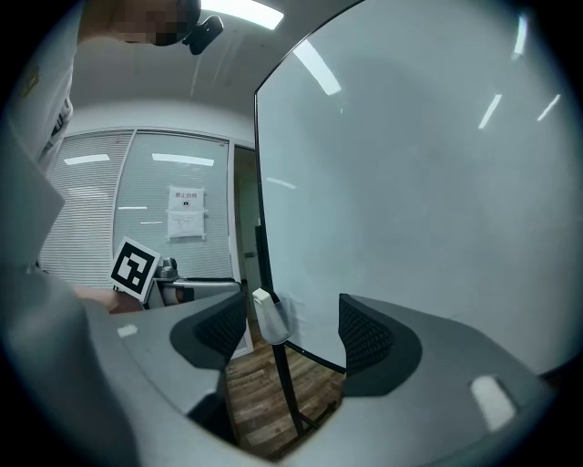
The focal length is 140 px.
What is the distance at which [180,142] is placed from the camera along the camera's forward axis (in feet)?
3.434

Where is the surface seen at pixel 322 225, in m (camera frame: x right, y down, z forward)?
(0.053, -0.009, 0.226)

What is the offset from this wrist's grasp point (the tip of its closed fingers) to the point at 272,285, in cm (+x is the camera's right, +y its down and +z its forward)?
(-4.0, 8.7, 23.0)

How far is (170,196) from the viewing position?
973 millimetres

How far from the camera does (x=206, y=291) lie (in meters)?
0.158

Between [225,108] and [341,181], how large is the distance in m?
2.144

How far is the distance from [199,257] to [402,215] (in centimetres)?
135.9

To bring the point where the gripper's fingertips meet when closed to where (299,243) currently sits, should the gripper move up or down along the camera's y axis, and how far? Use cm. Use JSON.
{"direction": "up", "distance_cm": 2.8}

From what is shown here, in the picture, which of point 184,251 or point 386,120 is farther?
point 184,251

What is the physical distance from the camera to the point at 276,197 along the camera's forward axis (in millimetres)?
316

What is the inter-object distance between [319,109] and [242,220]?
4.480 feet

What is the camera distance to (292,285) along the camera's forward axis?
284 millimetres

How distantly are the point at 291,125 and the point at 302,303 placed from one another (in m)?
0.389

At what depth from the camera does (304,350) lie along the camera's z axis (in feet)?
0.848

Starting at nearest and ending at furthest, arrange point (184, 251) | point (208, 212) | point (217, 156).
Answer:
1. point (184, 251)
2. point (208, 212)
3. point (217, 156)

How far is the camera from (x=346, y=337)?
0.071 metres

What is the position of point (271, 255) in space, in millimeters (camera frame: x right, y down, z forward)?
(-51, 62, 339)

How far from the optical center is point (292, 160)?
272 mm

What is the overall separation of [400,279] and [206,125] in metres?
1.994

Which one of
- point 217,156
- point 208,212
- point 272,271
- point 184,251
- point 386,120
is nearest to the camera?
point 386,120

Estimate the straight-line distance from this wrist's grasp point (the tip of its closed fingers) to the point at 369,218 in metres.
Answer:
0.146

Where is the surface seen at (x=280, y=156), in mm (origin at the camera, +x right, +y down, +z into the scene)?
(-26, -177, 303)

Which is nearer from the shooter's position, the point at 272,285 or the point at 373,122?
the point at 373,122

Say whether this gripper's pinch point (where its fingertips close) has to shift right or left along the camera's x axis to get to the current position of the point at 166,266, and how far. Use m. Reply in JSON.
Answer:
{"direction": "left", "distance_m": 0.190}

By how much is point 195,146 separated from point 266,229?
4.991 feet

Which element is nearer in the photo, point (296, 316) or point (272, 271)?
point (296, 316)

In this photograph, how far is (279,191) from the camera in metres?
0.309
